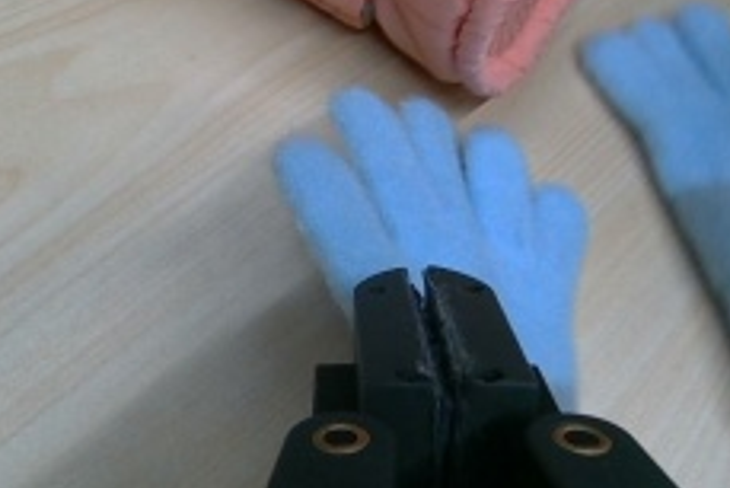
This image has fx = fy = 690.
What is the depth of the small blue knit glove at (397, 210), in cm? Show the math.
Actual size ~ 7.8 cm
Edges: (280, 159), (575, 287)
Apparent size = sqrt((575 - 280)**2 + (287 - 159)**2) = 322 px
Depth = focal length * actual size / apparent size = 690 * 7.8 / 322 = 16.7 cm
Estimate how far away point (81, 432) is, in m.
0.135
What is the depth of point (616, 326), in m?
0.173
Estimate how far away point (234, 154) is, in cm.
16.9
